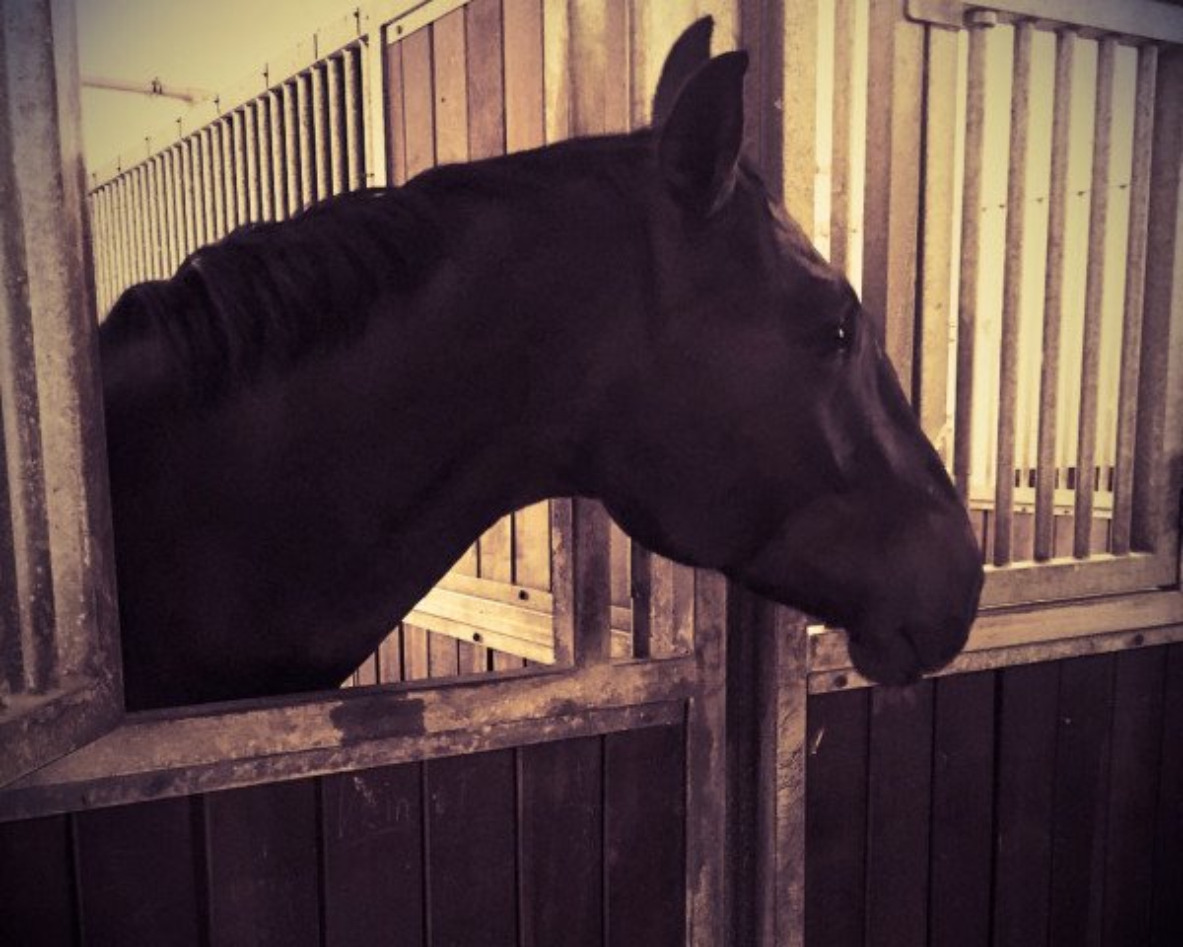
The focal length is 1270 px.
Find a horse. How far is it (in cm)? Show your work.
Position in the image: (513, 405)
Opposite edges: (111, 446), (892, 369)
Apparent span = sqrt((892 - 111)**2 + (446 - 369)**2) = 785 px
Physical span ~ 88.0 cm
Depth = focal length * physical span / apparent span = 1270 * 88.0 / 785 = 142.4 cm
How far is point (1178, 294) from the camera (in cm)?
205.6
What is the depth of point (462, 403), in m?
1.41
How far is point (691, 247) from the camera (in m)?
1.42
